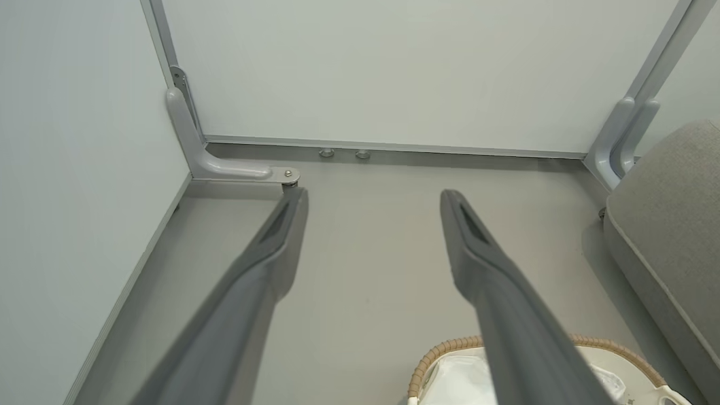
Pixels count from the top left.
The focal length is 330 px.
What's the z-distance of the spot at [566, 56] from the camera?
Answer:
0.63 meters or so.
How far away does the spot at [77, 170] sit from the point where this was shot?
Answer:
0.36 meters or so.
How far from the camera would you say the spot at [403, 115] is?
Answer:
Approximately 0.72 meters.
